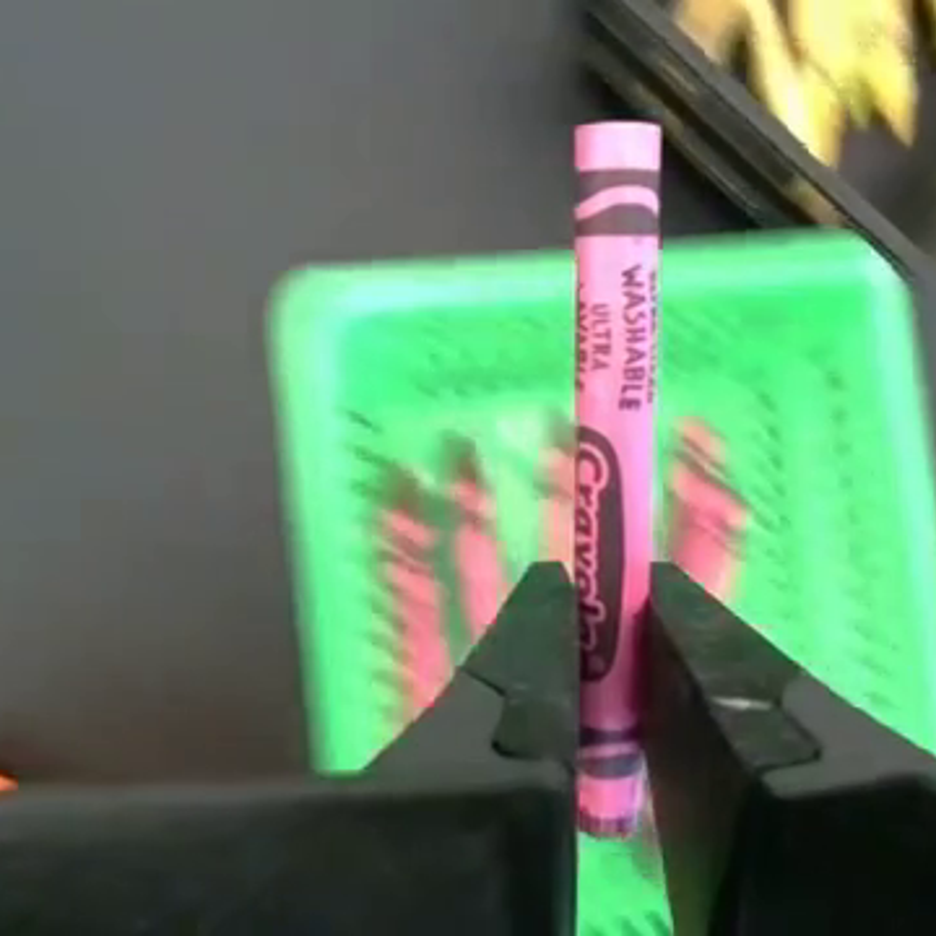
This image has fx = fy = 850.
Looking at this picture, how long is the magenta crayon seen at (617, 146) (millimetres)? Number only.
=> 79
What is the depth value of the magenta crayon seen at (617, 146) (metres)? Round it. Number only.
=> 0.09
